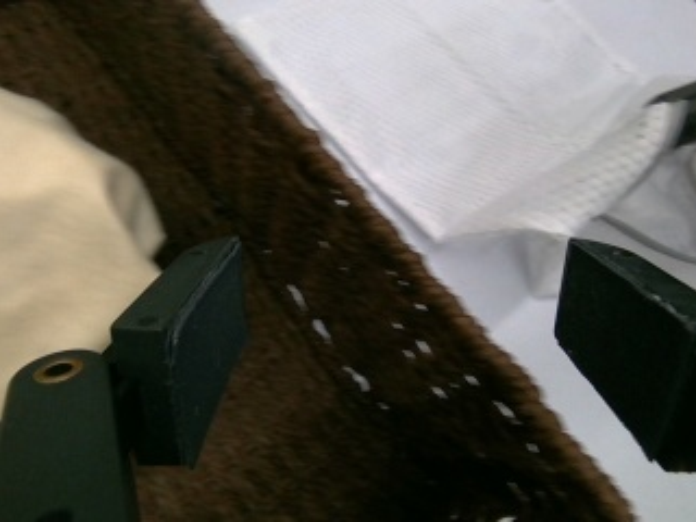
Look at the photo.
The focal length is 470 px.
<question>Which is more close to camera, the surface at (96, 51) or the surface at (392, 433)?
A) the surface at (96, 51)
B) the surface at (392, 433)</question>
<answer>B</answer>
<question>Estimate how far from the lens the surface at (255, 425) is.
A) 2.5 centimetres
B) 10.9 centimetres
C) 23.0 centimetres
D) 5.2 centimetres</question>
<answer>C</answer>
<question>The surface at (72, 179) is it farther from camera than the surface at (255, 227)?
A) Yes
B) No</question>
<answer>B</answer>
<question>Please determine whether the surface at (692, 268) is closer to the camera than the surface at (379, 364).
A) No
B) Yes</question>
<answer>A</answer>
